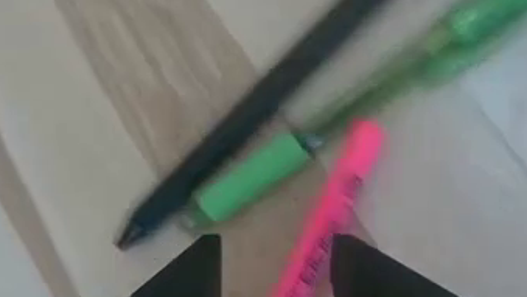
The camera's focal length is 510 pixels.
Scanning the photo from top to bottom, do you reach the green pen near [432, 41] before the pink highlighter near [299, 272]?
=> Yes
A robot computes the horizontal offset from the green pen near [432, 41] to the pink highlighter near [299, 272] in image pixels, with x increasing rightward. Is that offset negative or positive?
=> Negative
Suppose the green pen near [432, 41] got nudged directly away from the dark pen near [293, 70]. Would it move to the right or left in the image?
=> Right
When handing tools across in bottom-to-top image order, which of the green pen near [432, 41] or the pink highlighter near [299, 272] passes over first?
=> The pink highlighter
